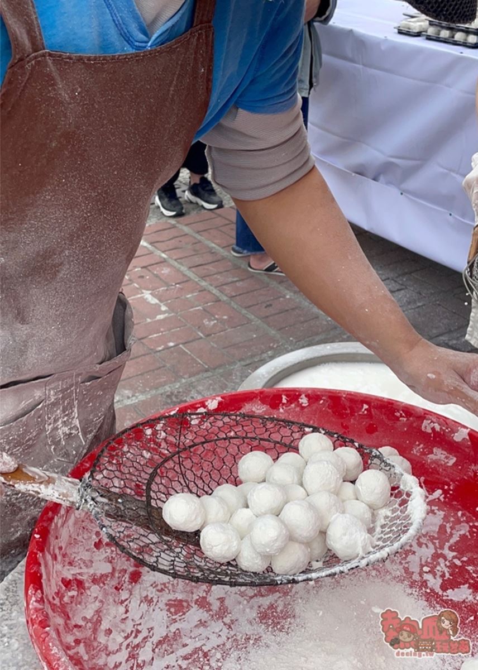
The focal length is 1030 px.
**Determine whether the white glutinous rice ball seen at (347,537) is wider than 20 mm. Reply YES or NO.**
YES.

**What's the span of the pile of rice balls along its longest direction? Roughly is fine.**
246 mm.

